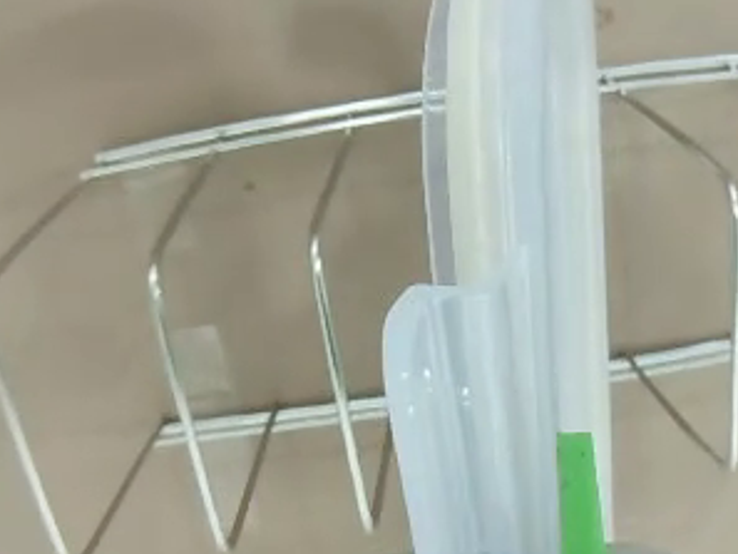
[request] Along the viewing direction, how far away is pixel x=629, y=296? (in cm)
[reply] Estimated at 27.1 cm.
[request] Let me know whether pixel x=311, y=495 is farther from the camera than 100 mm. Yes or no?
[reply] Yes.
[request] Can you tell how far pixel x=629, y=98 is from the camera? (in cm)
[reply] Maybe 25.1 cm.
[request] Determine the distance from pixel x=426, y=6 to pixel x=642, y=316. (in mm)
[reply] Just about 116 mm.
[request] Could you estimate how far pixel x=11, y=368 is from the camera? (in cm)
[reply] Maybe 28.4 cm.
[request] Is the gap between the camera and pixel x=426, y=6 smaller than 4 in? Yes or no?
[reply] No.
